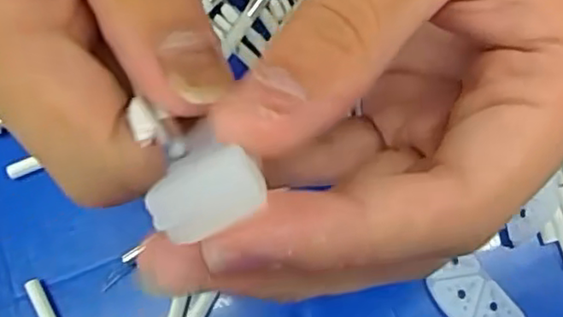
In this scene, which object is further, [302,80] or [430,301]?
[430,301]

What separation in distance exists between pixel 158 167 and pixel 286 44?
34mm

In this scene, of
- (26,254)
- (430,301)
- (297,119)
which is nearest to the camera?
(297,119)

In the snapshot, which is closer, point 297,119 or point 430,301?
point 297,119

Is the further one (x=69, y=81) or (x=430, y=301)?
(x=430, y=301)

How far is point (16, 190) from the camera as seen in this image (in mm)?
244

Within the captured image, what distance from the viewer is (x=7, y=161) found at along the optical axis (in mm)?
247

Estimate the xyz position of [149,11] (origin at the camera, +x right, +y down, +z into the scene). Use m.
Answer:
(-0.025, -0.028, 0.126)

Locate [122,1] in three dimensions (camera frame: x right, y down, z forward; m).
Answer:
(-0.030, -0.030, 0.126)

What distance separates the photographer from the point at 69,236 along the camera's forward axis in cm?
23.7

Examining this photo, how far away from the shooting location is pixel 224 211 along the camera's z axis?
97mm

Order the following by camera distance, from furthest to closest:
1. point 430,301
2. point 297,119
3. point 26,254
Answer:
point 26,254
point 430,301
point 297,119

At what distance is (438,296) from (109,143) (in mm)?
136

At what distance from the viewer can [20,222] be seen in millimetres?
241

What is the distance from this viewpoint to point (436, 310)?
0.697 feet

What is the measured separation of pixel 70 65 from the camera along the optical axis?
0.407 feet

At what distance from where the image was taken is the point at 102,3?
0.128 meters

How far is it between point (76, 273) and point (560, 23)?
183 mm

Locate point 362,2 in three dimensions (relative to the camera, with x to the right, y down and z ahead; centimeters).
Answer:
(1.5, -2.8, 11.5)

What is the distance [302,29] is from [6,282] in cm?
17.3

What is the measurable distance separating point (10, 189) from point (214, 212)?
171 mm

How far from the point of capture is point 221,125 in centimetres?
10.9

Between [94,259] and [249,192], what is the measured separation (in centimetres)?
15.5
